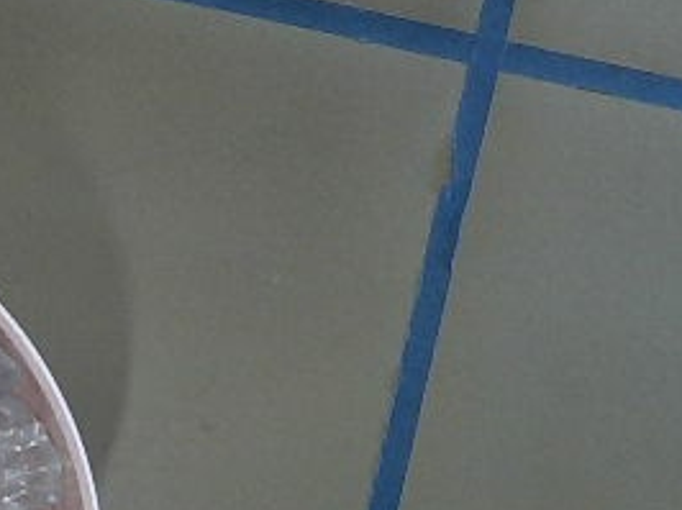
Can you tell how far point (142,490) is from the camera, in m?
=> 0.385 m from the camera.
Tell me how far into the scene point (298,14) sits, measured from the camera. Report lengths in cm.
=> Somewhere near 38.4 cm.
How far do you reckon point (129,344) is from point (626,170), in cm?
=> ~17.2 cm
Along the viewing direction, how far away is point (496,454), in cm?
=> Close to 40.2 cm.
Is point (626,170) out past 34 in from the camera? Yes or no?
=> No.
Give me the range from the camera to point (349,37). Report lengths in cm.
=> About 38.6 cm from the camera.
